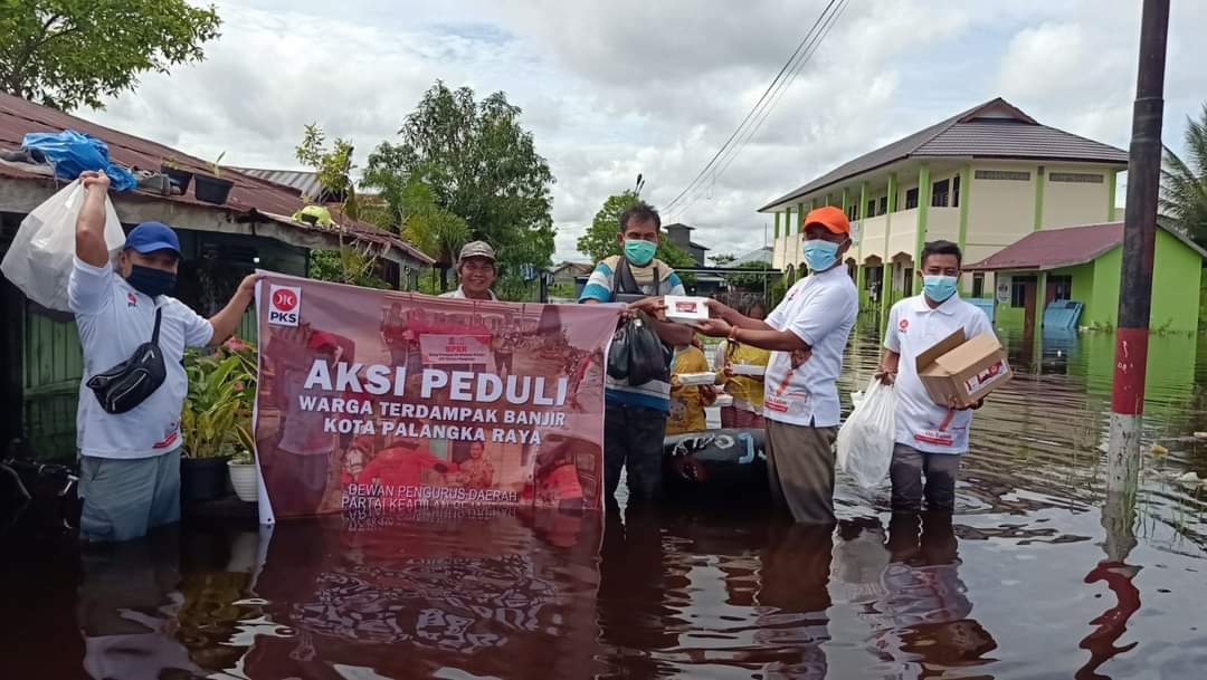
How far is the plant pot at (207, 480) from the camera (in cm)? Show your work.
Endpoints: (204, 457), (204, 502)
Real size: about 24.9 cm
Size in pixels = 502 - 457 = 45 px
Focal length: about 880 px
Depth = focal length * real size / size in pixels = 880 * 24.9 / 45 = 486.9 cm
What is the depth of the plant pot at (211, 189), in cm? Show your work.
Endpoints: (194, 184), (233, 184)
Real size: about 27.4 cm
Size in pixels = 233 - 194 = 39 px
Depth = focal length * real size / size in pixels = 880 * 27.4 / 39 = 618.3 cm
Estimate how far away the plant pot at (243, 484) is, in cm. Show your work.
Endpoints: (243, 463), (244, 501)
Real size: about 21.4 cm
Size in pixels = sqrt((244 - 243)^2 + (501 - 463)^2) = 38 px
Depth = focal length * real size / size in pixels = 880 * 21.4 / 38 = 495.6 cm
